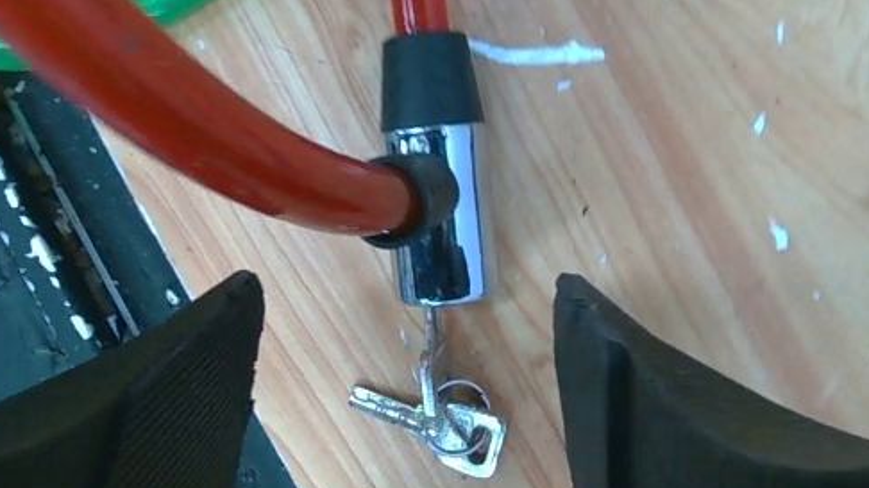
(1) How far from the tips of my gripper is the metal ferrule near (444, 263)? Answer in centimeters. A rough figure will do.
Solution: approx. 2 cm
